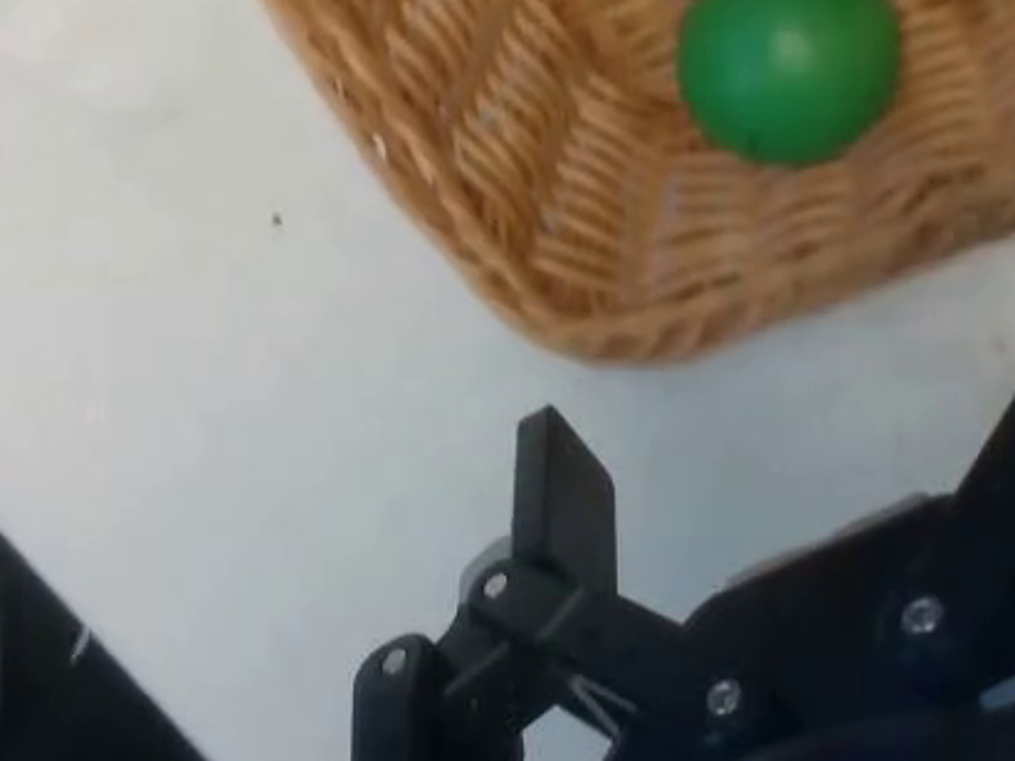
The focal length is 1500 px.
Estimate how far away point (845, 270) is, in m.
0.30
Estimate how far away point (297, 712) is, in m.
0.52
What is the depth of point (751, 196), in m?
0.32
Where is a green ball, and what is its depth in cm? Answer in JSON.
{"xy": [789, 40], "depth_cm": 28.7}
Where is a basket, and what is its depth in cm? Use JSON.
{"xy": [487, 40], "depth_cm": 31.9}
